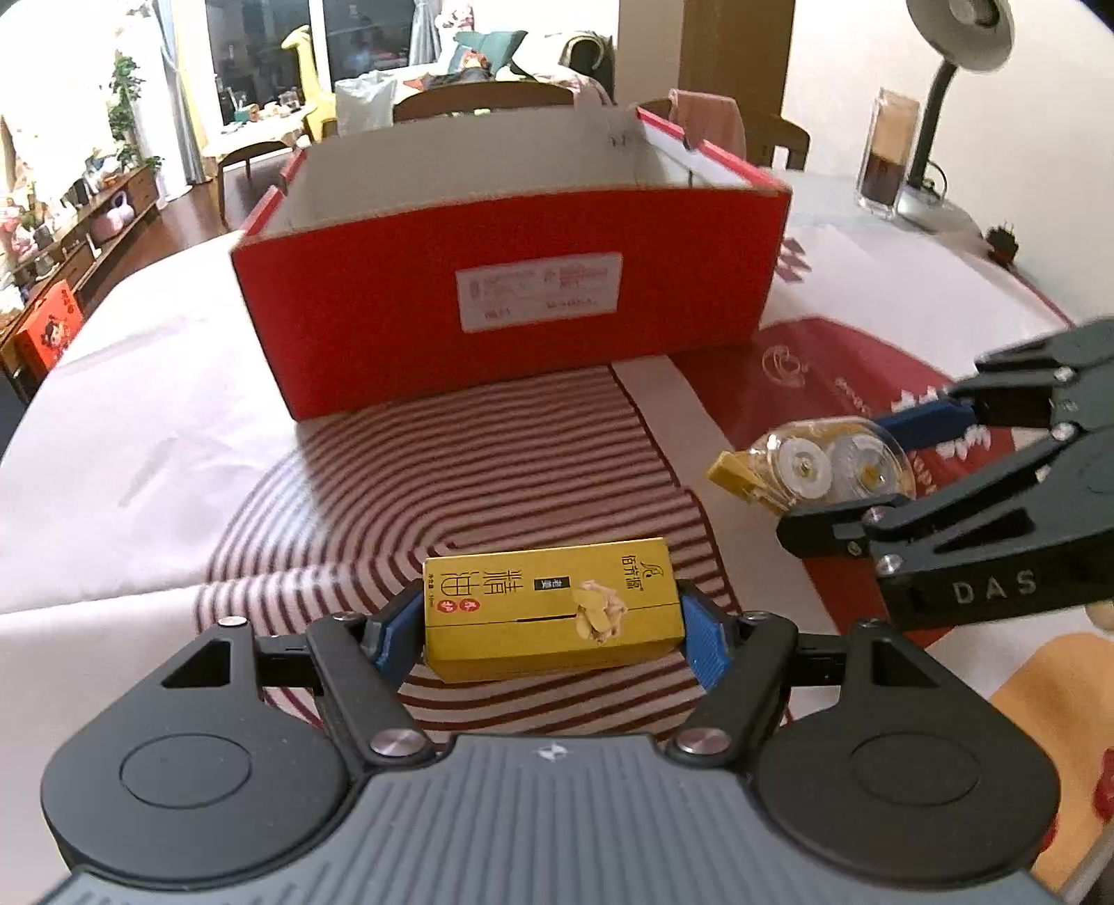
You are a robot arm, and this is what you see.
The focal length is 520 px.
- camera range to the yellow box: 5 inches
